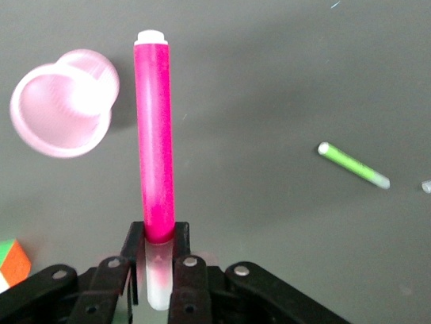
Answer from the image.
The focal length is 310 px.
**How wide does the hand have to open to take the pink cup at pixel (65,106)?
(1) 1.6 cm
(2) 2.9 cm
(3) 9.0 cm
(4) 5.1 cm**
3

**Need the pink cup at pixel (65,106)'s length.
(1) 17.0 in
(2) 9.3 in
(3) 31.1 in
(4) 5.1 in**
4

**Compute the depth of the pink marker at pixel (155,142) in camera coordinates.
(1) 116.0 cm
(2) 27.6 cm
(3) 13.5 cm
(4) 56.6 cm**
3

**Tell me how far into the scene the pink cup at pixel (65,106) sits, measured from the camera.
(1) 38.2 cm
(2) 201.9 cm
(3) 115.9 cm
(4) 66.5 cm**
1

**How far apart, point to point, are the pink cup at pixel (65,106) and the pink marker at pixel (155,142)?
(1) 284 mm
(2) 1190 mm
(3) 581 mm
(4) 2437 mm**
1

